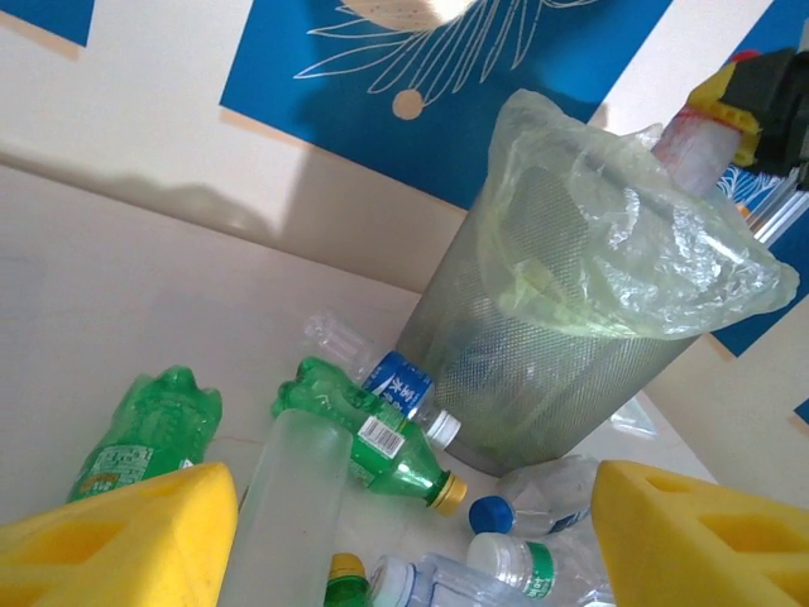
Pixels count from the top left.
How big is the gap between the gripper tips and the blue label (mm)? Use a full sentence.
The distance separating the blue label from the fingertips is 322 millimetres.

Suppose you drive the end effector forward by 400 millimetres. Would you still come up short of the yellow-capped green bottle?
No

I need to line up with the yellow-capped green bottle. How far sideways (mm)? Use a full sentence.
Lining my fingers up with the yellow-capped green bottle takes a sideways move of 44 millimetres left.

